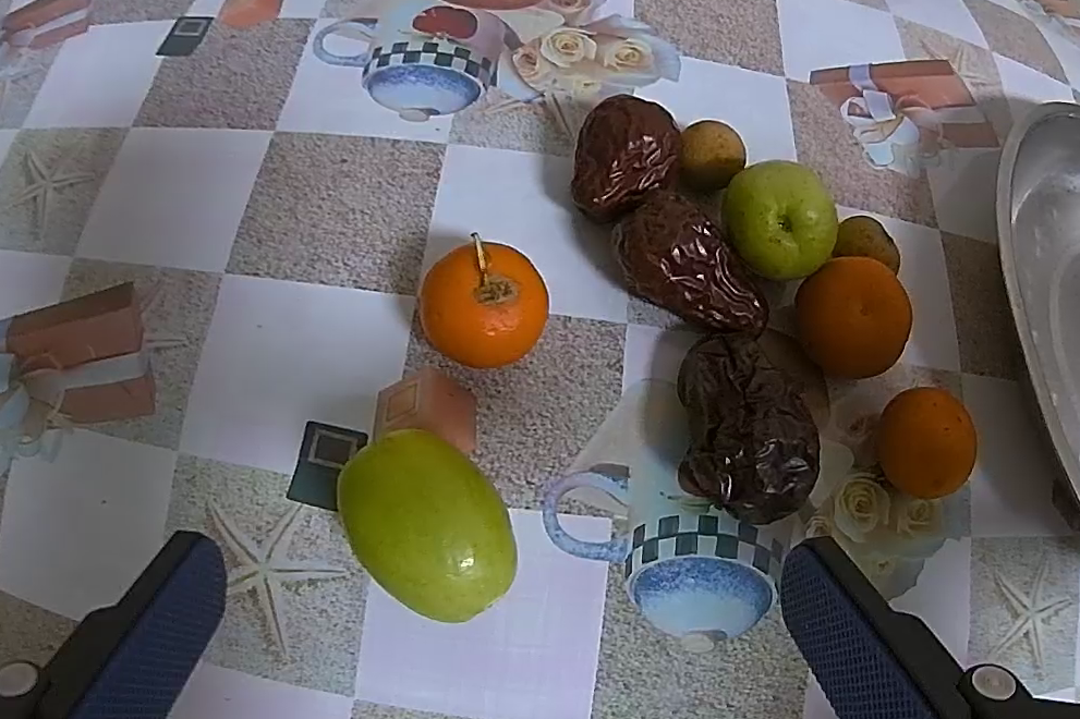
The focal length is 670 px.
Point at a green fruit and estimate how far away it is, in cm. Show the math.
Pixel: (422, 515)
Edge pixels: (356, 454), (499, 597)
Span in pixels = √((499 - 356)² + (597 - 454)²) = 202 px
Real span ≈ 4.9 cm
Depth = focal length · real span / span in pixels = 670 · 4.9 / 202 = 16.3 cm
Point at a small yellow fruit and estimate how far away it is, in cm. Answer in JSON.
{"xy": [713, 151], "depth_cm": 21.2}
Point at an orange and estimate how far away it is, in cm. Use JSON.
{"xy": [852, 308], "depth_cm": 18.1}
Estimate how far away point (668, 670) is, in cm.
17.0
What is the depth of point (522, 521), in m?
0.185
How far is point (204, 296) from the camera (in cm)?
20.8
